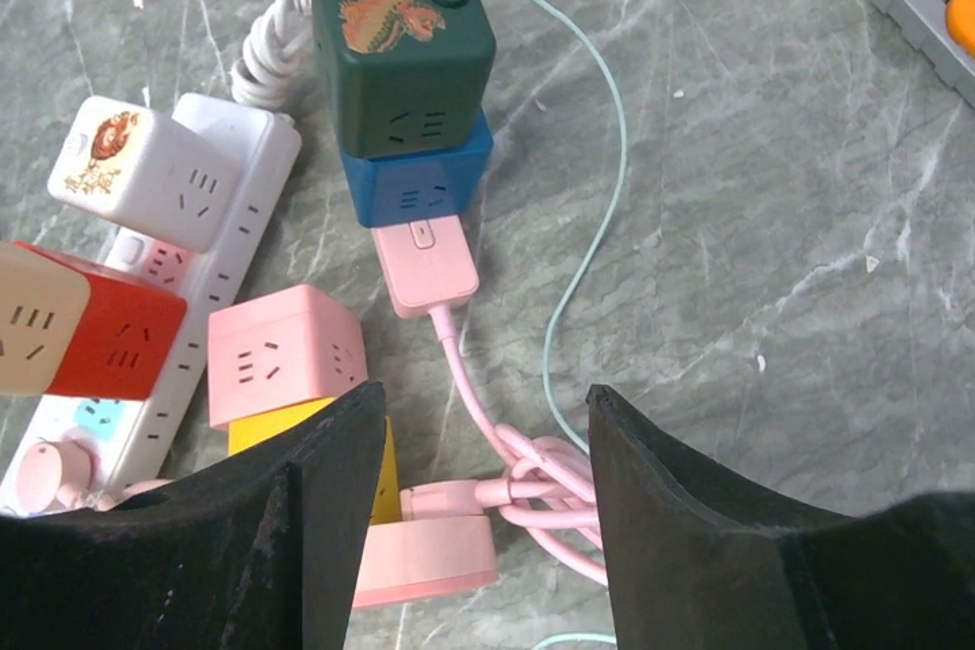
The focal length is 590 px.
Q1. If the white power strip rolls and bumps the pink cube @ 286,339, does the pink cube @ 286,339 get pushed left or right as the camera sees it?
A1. right

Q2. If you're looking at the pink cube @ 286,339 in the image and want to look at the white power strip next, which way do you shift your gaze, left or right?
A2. left

